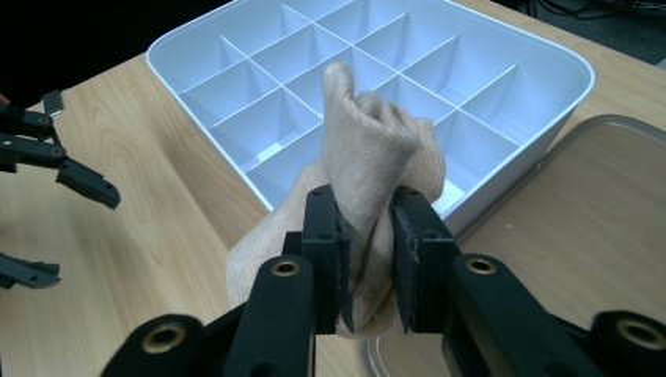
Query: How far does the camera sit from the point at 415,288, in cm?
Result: The point at 415,288 sits about 7.5 centimetres away.
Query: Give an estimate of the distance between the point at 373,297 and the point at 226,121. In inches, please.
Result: Around 8.9 inches, point to point.
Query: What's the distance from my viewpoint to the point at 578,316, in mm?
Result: Estimated at 217 millimetres.
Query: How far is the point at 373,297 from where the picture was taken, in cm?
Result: Estimated at 9.4 centimetres.
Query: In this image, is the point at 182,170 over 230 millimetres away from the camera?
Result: Yes
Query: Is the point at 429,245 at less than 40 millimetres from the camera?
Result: No
